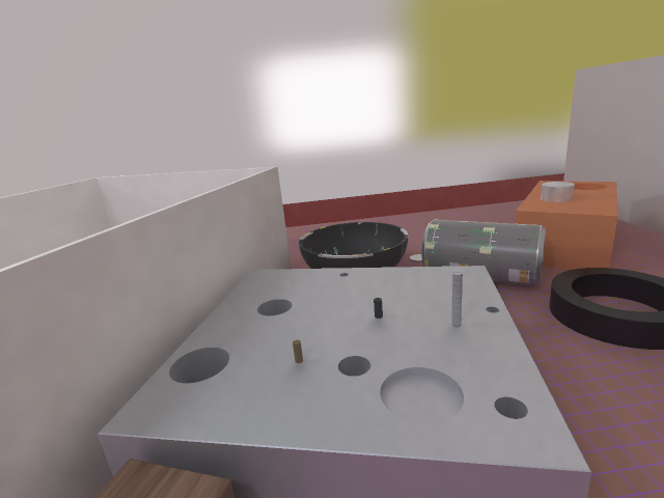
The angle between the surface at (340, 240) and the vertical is 26 deg.
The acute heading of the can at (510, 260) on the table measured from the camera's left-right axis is 30 deg.
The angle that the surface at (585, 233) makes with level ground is 90 deg.
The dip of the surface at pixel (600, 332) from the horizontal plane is 90 deg.
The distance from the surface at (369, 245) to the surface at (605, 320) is 0.284 m.
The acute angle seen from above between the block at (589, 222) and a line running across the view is 56 deg.
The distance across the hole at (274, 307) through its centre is 0.026 m.
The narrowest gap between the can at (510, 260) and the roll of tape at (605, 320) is 0.013 m.
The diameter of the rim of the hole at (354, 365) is 0.018 m.
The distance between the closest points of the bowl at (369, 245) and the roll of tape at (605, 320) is 0.151 m.
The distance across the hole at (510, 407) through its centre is 0.014 m.
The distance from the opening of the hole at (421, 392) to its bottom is 0.004 m.
